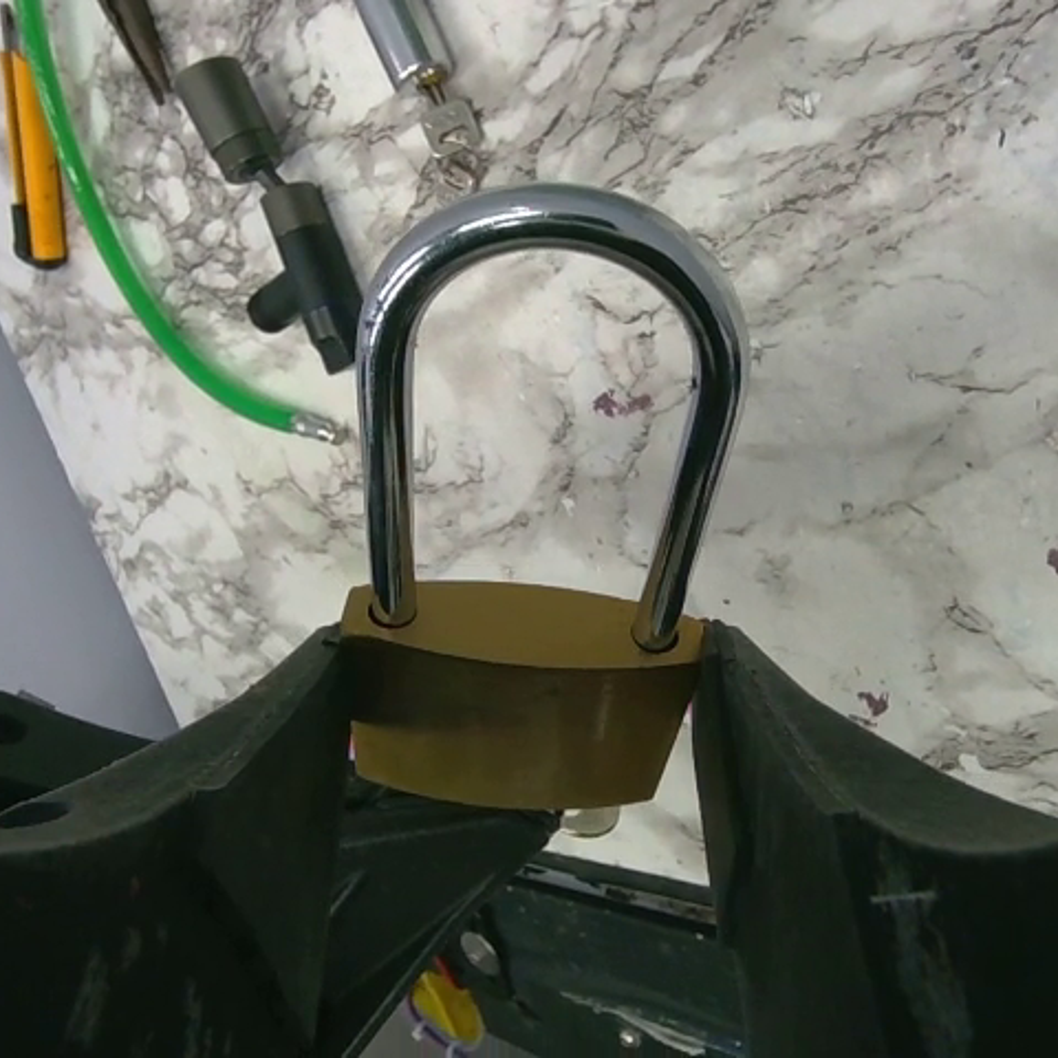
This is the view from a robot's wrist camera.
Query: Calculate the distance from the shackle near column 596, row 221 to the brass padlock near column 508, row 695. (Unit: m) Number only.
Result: 0.072
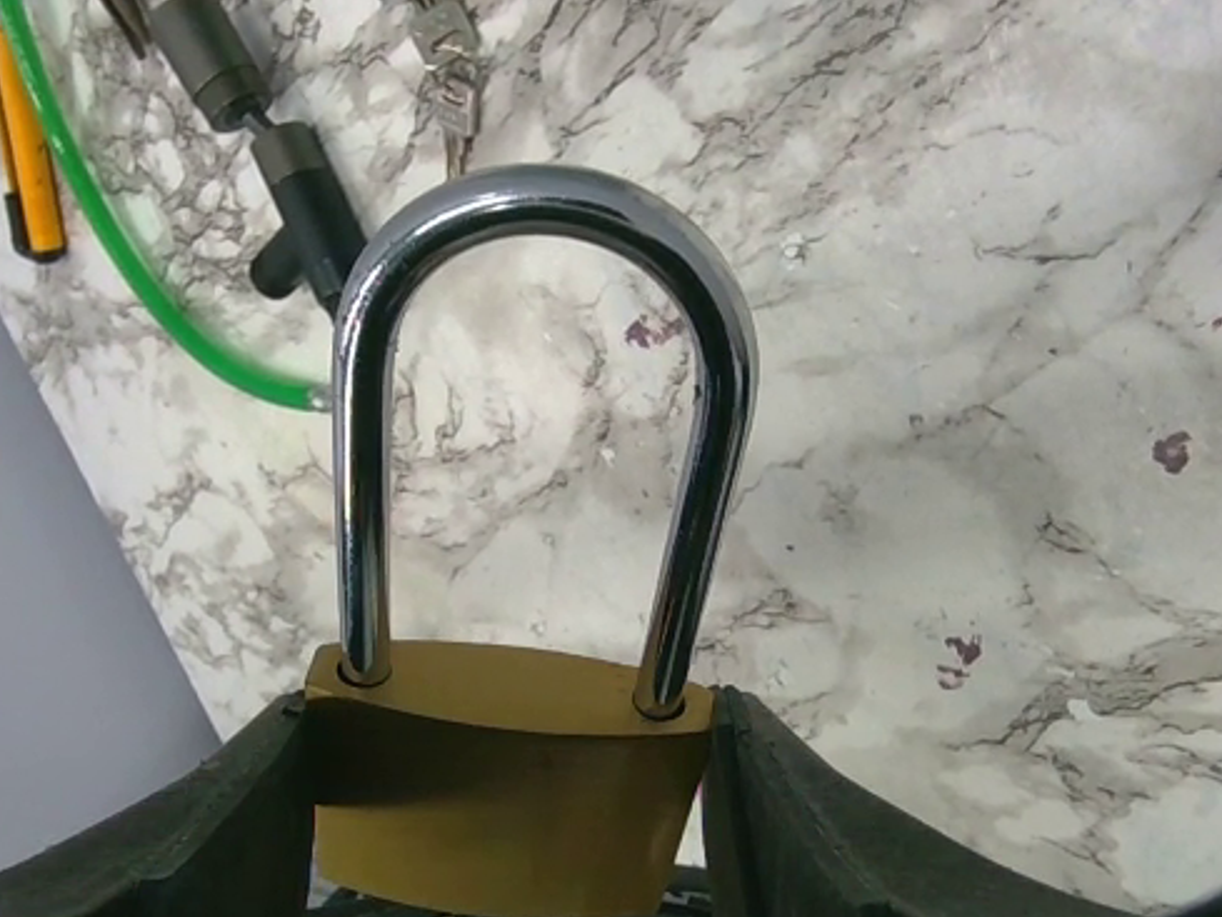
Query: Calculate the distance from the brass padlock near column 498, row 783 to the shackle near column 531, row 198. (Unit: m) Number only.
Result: 0.075
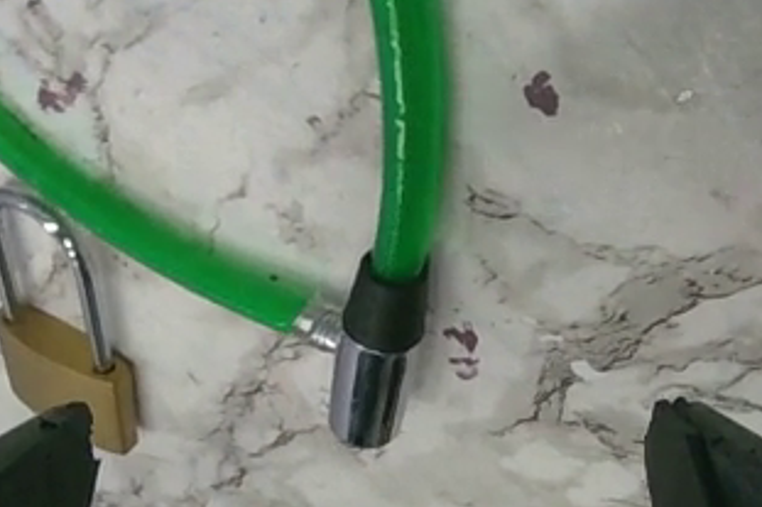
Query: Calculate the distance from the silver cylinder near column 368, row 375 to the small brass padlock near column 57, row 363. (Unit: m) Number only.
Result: 0.147
